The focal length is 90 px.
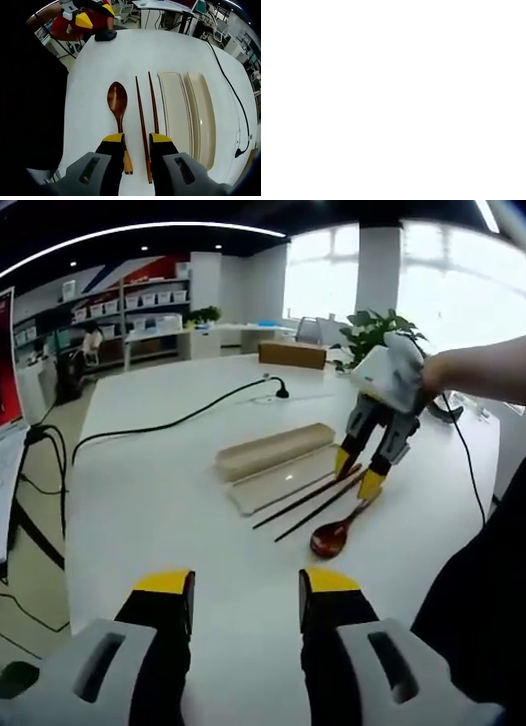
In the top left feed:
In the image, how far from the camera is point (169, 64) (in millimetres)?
204

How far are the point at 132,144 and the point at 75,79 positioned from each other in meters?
0.223

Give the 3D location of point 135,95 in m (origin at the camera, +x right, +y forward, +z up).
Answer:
(0.001, 0.175, 0.000)

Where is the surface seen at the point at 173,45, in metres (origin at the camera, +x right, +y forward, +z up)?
(0.131, 0.239, 0.170)

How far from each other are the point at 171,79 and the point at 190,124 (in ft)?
0.350

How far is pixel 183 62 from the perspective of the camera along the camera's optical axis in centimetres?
20.6

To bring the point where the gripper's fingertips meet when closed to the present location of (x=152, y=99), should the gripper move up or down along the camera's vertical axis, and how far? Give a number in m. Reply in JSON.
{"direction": "up", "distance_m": 0.047}

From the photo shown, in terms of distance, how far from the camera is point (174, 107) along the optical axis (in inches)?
6.22

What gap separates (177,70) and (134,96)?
0.129 metres

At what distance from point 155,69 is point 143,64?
0.107 ft

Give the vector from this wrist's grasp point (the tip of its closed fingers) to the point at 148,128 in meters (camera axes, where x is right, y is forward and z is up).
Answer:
(0.013, 0.020, -0.005)

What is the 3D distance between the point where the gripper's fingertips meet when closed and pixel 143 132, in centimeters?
2.1

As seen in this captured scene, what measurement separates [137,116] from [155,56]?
0.553 feet

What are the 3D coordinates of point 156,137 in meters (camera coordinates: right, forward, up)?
(0.025, 0.089, -0.049)

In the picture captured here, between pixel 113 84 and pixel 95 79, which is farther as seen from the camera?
pixel 95 79

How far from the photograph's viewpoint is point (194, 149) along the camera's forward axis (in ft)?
0.391

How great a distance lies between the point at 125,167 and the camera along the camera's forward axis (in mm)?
115

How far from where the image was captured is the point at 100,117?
159mm

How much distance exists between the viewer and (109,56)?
22.6cm

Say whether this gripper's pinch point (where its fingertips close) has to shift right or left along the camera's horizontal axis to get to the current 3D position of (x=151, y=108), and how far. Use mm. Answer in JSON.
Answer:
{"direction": "right", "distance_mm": 19}

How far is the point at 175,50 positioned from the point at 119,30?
0.248 meters

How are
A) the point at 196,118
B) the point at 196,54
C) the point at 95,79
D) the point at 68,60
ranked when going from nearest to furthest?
the point at 196,118 → the point at 95,79 → the point at 196,54 → the point at 68,60

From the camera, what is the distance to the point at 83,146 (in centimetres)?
13.5

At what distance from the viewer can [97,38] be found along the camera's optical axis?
0.874 feet

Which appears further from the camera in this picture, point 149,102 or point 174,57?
point 174,57

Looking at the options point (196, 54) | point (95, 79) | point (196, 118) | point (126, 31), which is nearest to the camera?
point (196, 118)

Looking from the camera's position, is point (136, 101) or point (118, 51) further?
point (118, 51)
